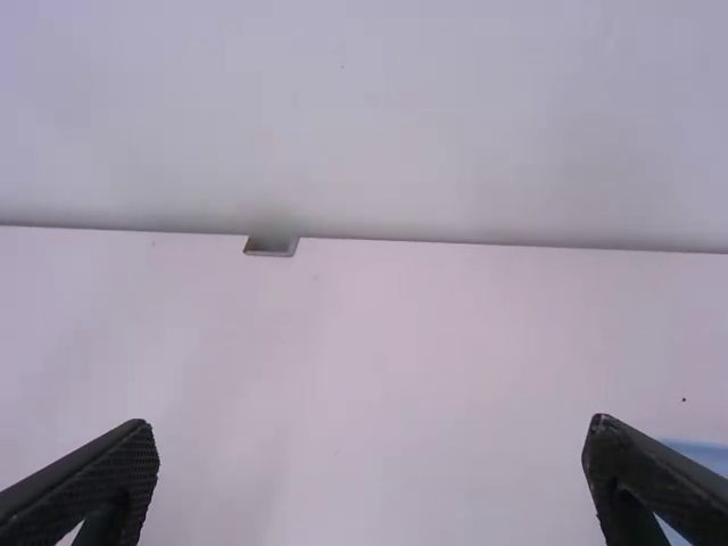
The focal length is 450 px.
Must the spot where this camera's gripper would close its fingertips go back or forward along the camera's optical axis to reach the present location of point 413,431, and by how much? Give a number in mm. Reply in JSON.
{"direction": "forward", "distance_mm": 284}

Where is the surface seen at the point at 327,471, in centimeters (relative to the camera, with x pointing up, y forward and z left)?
(-16.0, 36.8, 3.2)

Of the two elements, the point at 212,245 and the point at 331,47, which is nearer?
the point at 331,47

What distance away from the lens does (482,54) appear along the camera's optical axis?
36.1cm

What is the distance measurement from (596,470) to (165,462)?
39.3cm

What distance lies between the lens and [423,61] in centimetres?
37.4

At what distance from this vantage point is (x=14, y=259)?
0.572m

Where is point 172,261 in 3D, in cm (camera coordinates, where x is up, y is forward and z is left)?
(2.1, 53.8, 23.4)

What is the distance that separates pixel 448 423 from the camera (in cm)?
38.0

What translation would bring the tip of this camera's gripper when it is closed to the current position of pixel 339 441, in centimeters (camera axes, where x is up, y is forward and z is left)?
(-10.5, 28.7, 2.3)

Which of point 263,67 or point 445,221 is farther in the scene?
point 445,221

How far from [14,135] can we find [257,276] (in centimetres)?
33.1

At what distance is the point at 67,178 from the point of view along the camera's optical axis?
1.824 feet

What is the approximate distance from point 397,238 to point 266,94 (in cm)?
21.8

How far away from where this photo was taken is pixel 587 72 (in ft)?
1.173

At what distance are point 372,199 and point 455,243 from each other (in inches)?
4.47

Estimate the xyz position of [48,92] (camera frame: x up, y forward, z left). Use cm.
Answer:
(19.4, 46.0, 33.1)

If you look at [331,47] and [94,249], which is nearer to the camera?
[331,47]

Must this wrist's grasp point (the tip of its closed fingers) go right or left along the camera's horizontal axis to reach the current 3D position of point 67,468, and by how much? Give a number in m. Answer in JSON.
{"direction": "left", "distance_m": 0.048}

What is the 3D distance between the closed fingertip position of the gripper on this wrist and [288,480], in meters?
0.309

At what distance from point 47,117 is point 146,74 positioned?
0.502 feet

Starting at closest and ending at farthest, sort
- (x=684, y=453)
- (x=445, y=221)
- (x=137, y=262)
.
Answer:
(x=684, y=453), (x=445, y=221), (x=137, y=262)

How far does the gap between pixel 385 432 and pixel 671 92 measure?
1.205ft

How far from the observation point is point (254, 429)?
398 mm

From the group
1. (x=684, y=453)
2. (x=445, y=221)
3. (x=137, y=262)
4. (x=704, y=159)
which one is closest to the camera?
(x=684, y=453)

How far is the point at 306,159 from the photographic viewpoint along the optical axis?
47.4 centimetres

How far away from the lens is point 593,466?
0.297 ft
